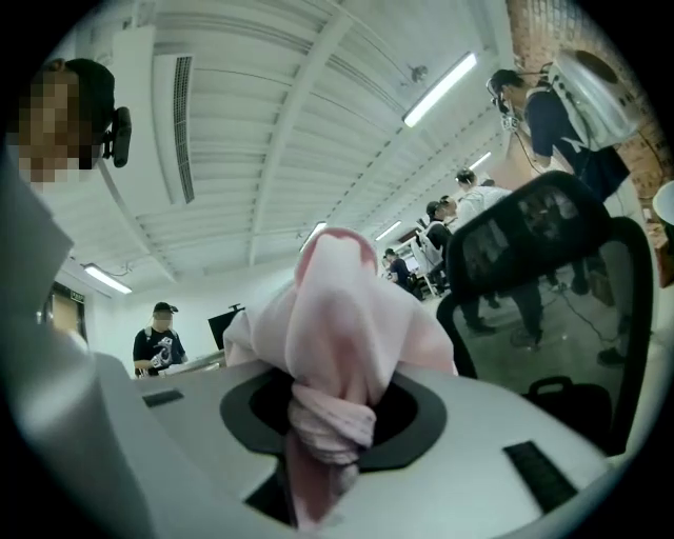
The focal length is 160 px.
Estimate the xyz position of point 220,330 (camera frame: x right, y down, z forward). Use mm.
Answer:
(-2152, 1140, 2439)

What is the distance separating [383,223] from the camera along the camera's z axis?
502.6cm

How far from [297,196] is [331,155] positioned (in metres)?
0.877

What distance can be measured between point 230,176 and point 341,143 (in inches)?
59.76

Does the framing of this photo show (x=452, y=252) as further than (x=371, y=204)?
No

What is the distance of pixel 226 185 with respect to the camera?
5.431ft

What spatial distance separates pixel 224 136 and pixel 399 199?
3.905 m

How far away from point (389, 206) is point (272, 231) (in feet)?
9.927

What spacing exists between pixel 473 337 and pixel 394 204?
14.347ft

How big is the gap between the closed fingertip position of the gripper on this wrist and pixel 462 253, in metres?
0.349

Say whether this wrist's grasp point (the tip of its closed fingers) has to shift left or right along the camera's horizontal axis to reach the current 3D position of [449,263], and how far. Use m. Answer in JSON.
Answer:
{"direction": "right", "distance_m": 0.262}

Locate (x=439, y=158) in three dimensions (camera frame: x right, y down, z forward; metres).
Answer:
(2.296, -2.470, 2.782)

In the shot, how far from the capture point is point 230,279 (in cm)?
333.0

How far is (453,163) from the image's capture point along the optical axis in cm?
329.0

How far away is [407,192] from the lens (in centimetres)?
357.7

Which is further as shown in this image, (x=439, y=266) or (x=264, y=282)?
(x=264, y=282)

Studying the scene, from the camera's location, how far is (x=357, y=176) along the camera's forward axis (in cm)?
268.0

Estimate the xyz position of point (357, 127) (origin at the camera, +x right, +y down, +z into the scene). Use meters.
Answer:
(0.266, -1.857, 1.688)

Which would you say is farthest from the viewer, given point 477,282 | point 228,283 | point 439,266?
point 228,283

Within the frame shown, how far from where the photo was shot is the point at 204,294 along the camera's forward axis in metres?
2.892

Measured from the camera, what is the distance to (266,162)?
159.3cm

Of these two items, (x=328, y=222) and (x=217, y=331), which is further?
(x=328, y=222)

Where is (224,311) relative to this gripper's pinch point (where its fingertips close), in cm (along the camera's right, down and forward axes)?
(-245.3, 88.4, 288.8)

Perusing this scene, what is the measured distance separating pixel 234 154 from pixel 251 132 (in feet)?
1.031

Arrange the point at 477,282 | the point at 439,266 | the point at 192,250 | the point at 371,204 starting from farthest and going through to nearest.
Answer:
the point at 371,204
the point at 192,250
the point at 439,266
the point at 477,282

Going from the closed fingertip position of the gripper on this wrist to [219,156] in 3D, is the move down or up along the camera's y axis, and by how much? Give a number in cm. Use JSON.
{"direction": "up", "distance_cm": 125.6}

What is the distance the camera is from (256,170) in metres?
1.681
